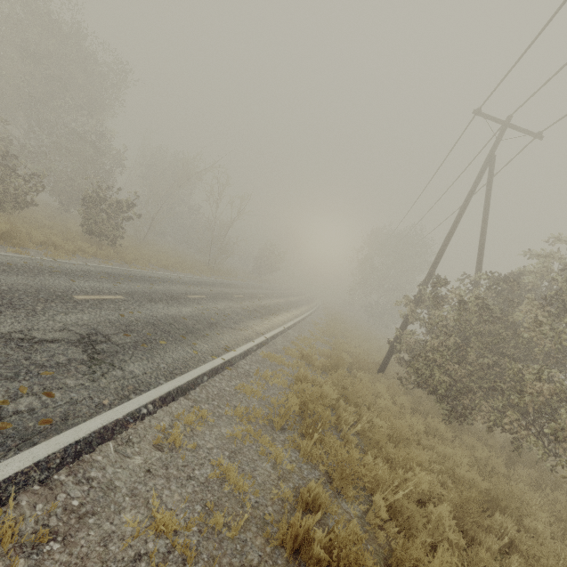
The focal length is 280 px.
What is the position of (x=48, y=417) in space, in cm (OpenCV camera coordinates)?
(-267, 153, 323)

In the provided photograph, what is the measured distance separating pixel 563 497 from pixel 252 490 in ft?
25.0

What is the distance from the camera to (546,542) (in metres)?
4.77

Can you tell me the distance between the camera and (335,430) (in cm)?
605

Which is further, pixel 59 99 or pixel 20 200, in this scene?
pixel 59 99

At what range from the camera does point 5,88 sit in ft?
64.5

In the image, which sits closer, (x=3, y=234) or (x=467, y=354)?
(x=467, y=354)

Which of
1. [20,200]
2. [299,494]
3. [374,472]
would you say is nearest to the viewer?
[299,494]

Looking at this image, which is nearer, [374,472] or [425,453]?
[374,472]

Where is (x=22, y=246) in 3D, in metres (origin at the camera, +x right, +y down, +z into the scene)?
(-9.34, -1.32, 10.18)

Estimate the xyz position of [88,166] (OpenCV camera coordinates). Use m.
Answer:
(-15.03, -9.03, 21.95)

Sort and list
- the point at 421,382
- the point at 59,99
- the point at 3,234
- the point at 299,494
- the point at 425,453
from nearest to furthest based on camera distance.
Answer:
the point at 299,494 → the point at 425,453 → the point at 421,382 → the point at 3,234 → the point at 59,99

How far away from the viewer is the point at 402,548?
3.36m

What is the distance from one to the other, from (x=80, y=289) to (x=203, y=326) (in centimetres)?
333

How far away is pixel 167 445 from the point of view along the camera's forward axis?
3767mm

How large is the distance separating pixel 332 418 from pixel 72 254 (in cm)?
1277

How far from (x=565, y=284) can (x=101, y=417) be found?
1020cm

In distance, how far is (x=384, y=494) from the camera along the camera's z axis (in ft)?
14.2

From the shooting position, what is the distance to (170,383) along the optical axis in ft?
16.4

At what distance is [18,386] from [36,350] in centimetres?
96

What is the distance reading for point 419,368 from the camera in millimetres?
9476
